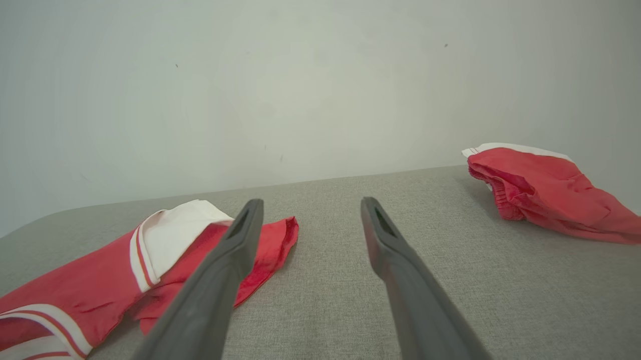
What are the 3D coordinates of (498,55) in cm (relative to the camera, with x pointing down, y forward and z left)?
(-28.9, 48.5, -36.2)

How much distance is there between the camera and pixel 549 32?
1.508 feet

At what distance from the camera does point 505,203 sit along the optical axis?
267 millimetres

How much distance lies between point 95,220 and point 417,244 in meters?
0.54

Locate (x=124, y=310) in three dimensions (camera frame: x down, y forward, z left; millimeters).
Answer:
(100, 209, 173)

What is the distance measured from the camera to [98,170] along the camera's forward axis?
2.155ft

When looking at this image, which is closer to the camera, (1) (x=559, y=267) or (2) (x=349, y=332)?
(2) (x=349, y=332)

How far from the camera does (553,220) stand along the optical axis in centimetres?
24.6

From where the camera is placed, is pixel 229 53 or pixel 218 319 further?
pixel 229 53

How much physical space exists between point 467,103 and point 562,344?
1.646 ft

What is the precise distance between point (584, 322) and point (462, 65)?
0.50m

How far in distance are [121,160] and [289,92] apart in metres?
0.49

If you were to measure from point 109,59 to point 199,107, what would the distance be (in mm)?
222

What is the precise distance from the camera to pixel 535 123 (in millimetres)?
535

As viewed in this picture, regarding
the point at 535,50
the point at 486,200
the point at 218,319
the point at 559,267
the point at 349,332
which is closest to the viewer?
the point at 218,319

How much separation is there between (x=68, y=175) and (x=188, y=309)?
0.92 m

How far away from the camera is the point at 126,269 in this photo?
22.9 cm

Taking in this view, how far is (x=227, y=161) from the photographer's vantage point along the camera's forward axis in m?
0.62

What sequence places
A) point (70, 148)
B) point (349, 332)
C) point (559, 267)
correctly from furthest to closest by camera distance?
point (70, 148), point (559, 267), point (349, 332)

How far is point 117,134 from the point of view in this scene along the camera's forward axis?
0.61 metres

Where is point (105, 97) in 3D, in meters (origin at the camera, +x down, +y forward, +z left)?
(-0.241, 0.570, 0.517)

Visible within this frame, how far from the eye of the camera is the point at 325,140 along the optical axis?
23.03 inches

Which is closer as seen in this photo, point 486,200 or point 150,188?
point 486,200
